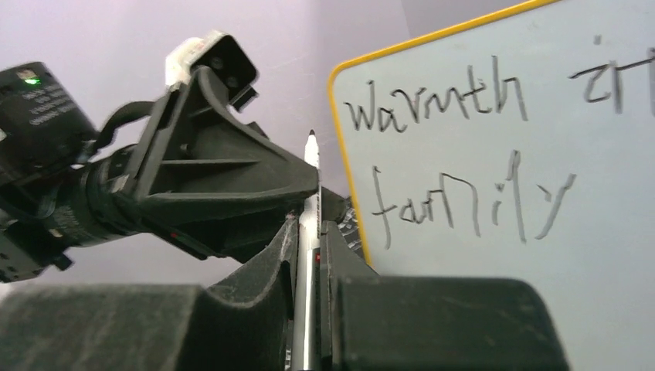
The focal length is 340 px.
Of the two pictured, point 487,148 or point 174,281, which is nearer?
point 487,148

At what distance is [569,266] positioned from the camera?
11.04 inches

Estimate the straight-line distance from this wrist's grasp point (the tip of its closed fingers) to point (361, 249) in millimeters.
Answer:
491

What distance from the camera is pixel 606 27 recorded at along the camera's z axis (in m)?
0.223

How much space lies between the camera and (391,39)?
2.594 feet

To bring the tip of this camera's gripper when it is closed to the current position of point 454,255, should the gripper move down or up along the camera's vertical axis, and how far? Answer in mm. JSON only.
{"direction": "down", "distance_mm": 48}

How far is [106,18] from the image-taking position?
1.740 ft

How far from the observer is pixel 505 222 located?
29.7 centimetres

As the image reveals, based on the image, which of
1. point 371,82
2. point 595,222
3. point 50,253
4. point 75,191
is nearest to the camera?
point 75,191

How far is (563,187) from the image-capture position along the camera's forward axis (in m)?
0.266

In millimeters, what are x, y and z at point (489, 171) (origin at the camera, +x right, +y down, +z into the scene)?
(141, -15, 291)

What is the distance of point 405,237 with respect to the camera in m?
0.352

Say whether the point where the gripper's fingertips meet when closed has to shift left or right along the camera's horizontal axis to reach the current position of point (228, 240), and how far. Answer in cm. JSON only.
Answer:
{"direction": "left", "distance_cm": 4.8}

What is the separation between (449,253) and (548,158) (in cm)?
12.3

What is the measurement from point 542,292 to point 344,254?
11.13 inches

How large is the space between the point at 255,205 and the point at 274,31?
607 millimetres

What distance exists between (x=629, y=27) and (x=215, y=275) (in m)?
0.752

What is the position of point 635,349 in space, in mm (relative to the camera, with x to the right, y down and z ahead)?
(254, 133, 275)

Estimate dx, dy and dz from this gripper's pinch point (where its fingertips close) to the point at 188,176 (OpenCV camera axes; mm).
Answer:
(-62, -24, 17)

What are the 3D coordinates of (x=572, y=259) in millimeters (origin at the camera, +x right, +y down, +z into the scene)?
(205, 59, 278)

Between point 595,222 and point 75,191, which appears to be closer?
point 75,191

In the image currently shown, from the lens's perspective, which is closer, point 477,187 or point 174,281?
point 477,187

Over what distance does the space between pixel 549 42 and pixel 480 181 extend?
117 millimetres

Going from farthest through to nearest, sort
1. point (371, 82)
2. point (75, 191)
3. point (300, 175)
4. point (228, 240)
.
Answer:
point (371, 82), point (75, 191), point (228, 240), point (300, 175)

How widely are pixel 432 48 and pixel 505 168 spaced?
4.71 inches

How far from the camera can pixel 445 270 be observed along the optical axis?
1.115 ft

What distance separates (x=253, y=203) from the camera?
0.483 ft
